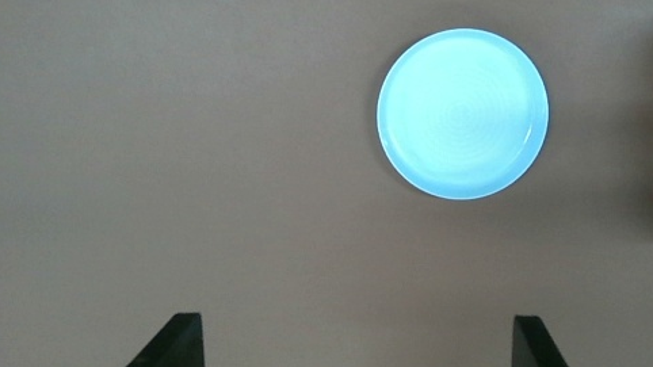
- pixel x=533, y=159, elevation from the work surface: 0.02 m.
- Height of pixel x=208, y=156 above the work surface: 0.00 m.
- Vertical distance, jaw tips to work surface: 0.43 m.
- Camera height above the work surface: 0.59 m.
